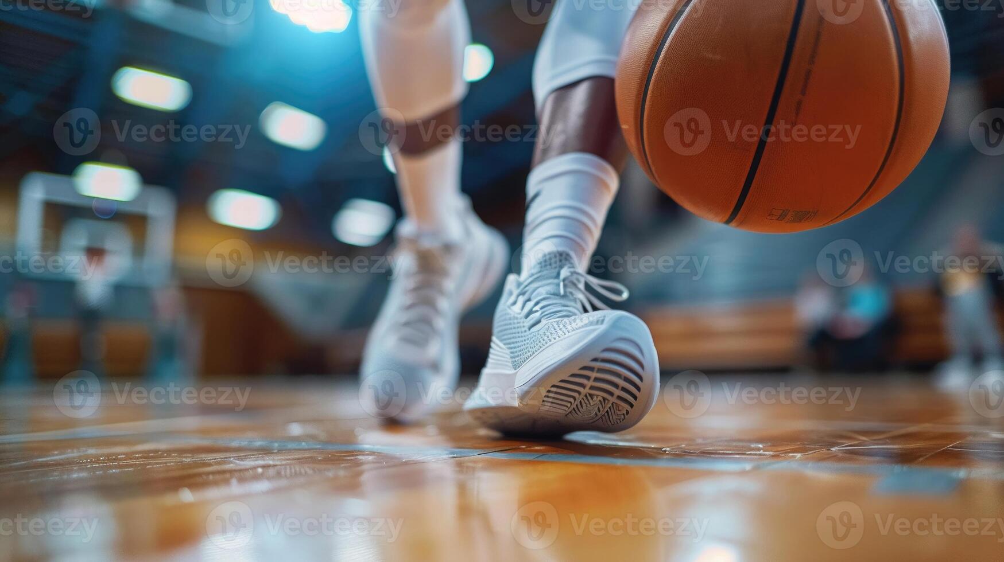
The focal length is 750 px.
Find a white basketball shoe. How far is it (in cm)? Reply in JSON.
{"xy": [427, 317], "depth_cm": 90.3}
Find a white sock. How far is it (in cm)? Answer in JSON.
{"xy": [568, 207], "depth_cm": 65.7}
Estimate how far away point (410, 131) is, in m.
0.93
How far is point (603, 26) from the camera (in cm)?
67.9
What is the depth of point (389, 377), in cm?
85.8
